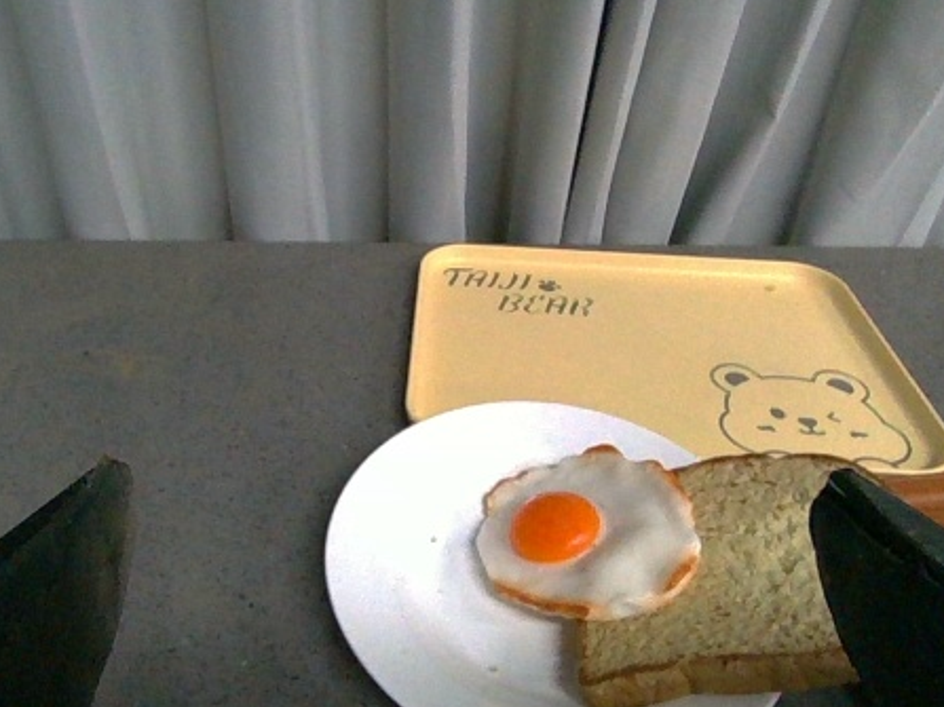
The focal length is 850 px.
> How far is the fried egg at pixel (588,534) from the plate at pixel (474,665)? Use cm. A rough figure will do.
7
> need width of the fried egg at pixel (588,534)
Use cm. A rough figure will do.
9
